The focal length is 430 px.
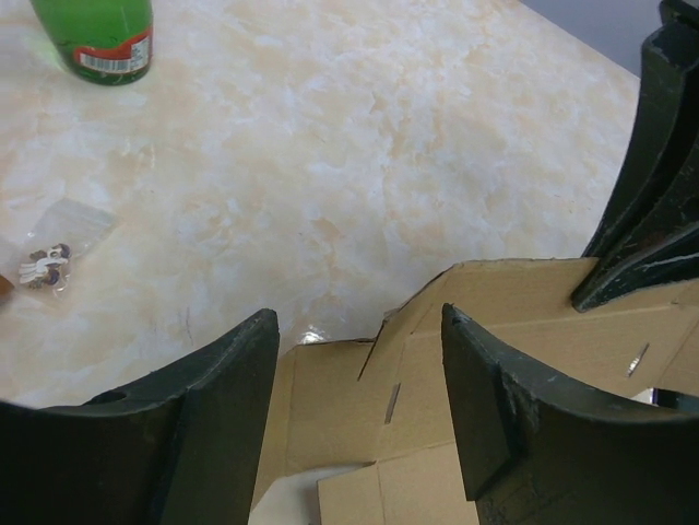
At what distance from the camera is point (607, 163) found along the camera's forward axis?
43.1 centimetres

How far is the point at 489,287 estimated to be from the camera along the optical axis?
17.3cm

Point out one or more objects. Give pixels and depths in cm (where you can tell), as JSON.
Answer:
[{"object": "bottle", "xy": [98, 38], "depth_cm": 26.5}, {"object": "small clear bag", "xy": [49, 263]}]

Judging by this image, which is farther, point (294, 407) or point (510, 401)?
point (294, 407)

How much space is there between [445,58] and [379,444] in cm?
37.0

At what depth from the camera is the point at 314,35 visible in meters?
0.386

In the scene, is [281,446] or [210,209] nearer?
[281,446]

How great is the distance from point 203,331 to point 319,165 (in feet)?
0.493

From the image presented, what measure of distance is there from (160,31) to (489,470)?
384 millimetres

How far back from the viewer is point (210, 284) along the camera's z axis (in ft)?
0.863

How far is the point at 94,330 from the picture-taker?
0.234m

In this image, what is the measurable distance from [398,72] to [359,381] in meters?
0.310

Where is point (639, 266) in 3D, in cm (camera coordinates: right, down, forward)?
(11.9, 0.1, 17.6)

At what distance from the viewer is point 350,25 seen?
407 millimetres

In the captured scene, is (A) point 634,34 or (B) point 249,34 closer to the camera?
(B) point 249,34

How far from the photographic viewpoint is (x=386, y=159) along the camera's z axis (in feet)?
1.139

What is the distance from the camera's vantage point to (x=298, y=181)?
314 millimetres

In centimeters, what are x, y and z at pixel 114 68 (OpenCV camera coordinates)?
(-16.4, -13.2, 28.7)
